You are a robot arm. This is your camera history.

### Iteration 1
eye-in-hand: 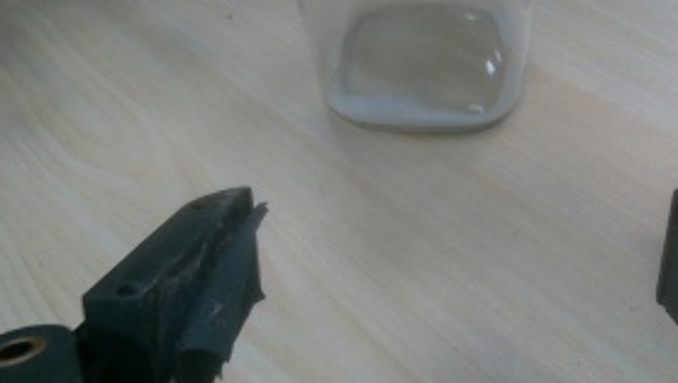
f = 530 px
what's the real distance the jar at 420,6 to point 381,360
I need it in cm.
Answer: Measured in 3D, the distance from the jar at 420,6 to point 381,360 is 13cm.
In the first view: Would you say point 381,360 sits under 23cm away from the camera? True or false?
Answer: True
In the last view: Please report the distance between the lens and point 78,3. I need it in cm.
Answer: The z-distance from the camera to point 78,3 is 26cm.

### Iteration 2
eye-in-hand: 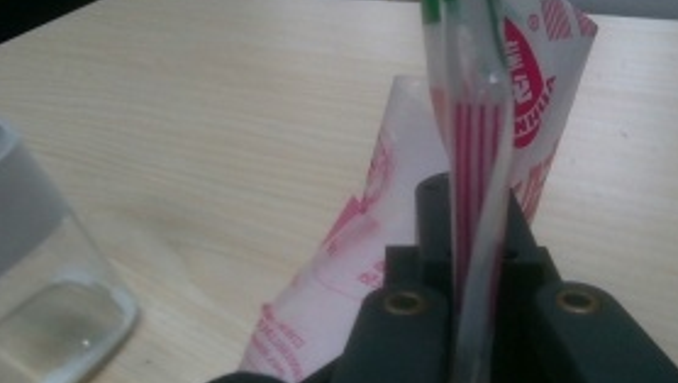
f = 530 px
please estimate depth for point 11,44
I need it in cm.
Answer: Point 11,44 has a depth from the camera of 63cm.
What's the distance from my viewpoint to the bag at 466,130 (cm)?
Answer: The distance between the lens and the bag at 466,130 is 7cm.

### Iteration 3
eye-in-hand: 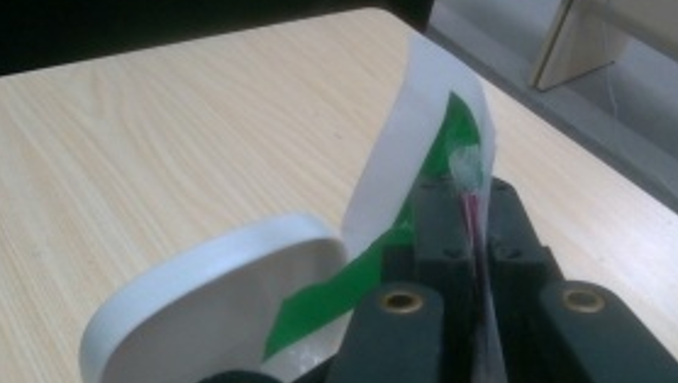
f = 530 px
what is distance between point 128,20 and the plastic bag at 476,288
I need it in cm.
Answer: The Euclidean distance from point 128,20 to the plastic bag at 476,288 measures 100cm.
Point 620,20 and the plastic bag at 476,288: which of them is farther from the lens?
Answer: Of point 620,20 and the plastic bag at 476,288, the one with the larger depth is point 620,20.
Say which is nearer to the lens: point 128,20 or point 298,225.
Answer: Of point 128,20 and point 298,225, the camera is closer to point 298,225.
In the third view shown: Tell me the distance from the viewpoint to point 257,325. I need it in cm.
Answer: The distance between the camera and point 257,325 comes out to 15cm.
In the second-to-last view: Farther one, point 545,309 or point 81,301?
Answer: Of point 545,309 and point 81,301, the one with the larger depth is point 81,301.
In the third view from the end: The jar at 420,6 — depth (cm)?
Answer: The range from the camera to the jar at 420,6 is 20cm.
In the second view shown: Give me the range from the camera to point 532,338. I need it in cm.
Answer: The distance from the camera to point 532,338 is 7cm.
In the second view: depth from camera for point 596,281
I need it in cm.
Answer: The depth of point 596,281 is 22cm.
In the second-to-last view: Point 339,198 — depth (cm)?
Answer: Point 339,198 has a depth from the camera of 31cm.
